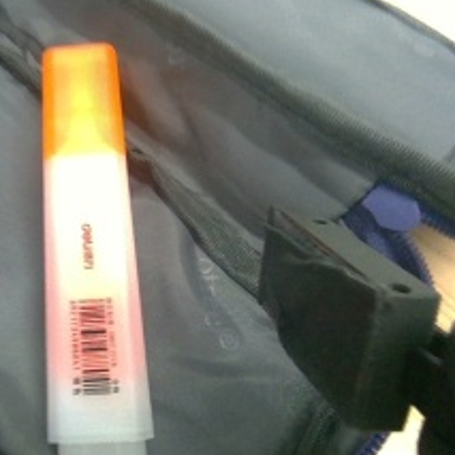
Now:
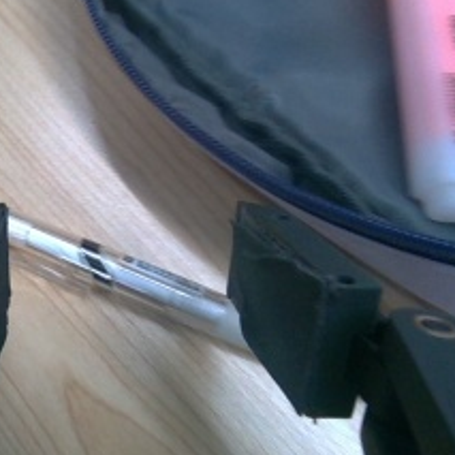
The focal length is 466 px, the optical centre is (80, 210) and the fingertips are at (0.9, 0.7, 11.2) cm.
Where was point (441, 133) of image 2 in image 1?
[63, 379]
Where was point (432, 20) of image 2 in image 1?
[69, 229]
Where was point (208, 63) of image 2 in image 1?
out of view
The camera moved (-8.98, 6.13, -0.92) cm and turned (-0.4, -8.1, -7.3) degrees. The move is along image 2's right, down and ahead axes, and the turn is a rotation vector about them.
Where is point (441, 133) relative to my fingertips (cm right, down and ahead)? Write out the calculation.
Match in image 1: (63, 379)
Lens distortion: small
Without the rotation = (63, 379) rotated by (0.4, 8.1, 7.3) degrees = (108, 376)
Disparity in x = 108 - 441 = -333 px
Pixels from centre = 108 - 80 = 28 px
Depth = (focal length × move right - pixels from centre × move ahead) / disparity = (466 × (-8.98) - 28 × (-0.92)) / (-333) = (-4184.68 - (-25.76)) / (-333) = -4158.92 / (-333) = 12.5 cm
Right of the camera = (x - centre x) × depth / focal length = (441 - 80) × 12.5 / 466 = 9.7 cm
Down from the camera = (y - centre y) × depth / focal length = (133 - 210) × 12.5 / 466 = -2.1 cm
Offset = (right, down, depth) - fingertips = (9.7, -2.1, 12.5) - (0.9, 0.7, 11.2) = (8.8, -2.8, 1.3) cm
Between the fingers? no
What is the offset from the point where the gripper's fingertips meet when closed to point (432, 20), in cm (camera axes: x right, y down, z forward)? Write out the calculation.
Match in image 1: (69, 229)
Lens distortion: small
Without the rotation = (69, 229) rotated by (0.4, 8.1, 7.3) degrees = (133, 229)
Disparity in x = 133 - 432 = -299 px
Pixels from centre = 133 - 80 = 53 px
Depth = (focal length × move right - pixels from centre × move ahead) / disparity = (466 × (-8.98) - 53 × (-0.92)) / (-299) = (-4184.68 - (-48.76)) / (-299) = -4135.92 / (-299) = 13.8 cm
Right of the camera ≈ 10.6 cm
Down from the camera ≈ -5.7 cm
Offset = (right, down, depth) - fingertips = (10.6, -5.7, 13.8) - (0.9, 0.7, 11.2) = (9.7, -6.4, 2.6) cm
Between the fingers? no
